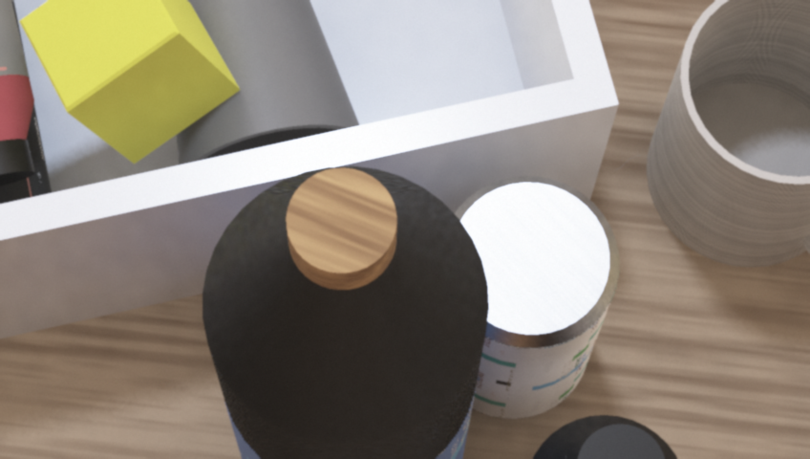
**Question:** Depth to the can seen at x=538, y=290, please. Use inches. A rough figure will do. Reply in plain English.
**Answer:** Close to 30 inches.

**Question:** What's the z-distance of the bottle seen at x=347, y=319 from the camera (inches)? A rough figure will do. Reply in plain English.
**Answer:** Roughly 23 inches from the viewpoint.

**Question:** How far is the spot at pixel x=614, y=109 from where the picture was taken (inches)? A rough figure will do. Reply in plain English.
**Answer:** The depth is 31 inches.

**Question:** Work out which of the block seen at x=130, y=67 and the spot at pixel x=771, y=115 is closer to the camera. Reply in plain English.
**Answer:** That's the block seen at x=130, y=67.

